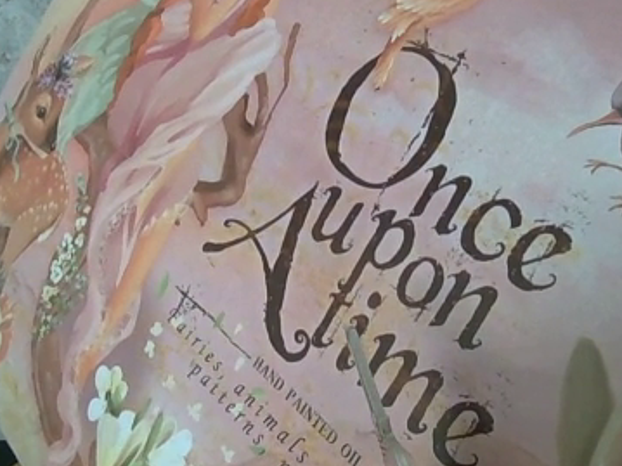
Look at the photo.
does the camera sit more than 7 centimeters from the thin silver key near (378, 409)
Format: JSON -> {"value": true}
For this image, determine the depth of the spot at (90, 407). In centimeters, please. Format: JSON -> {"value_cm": 15.1}
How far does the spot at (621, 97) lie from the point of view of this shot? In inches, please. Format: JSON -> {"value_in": 3.6}
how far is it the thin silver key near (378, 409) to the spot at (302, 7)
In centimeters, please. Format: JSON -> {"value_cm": 8.3}
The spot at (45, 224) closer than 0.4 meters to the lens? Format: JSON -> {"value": true}
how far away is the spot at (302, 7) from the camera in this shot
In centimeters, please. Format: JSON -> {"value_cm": 14.1}
